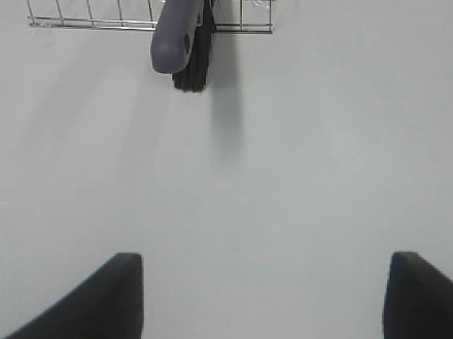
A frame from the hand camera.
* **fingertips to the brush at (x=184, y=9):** 0.354 m
